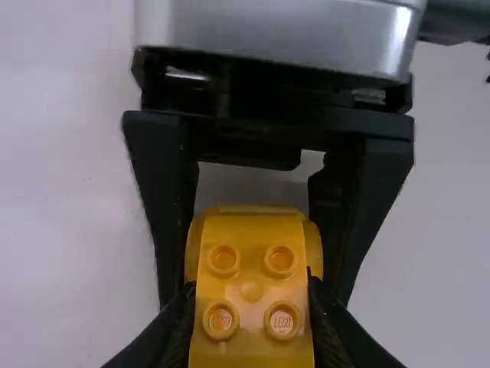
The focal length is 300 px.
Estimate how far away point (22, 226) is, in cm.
14.8
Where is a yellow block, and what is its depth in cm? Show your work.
Pixel: (249, 253)
Edge pixels: (197, 287), (307, 287)
Size in pixels = 307 - 197 = 110 px
True size ≈ 3.1 cm
Distance = focal length × true size / size in pixels = 300 × 3.1 / 110 = 8.5 cm
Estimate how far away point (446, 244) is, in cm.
16.0
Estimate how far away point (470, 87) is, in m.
0.232
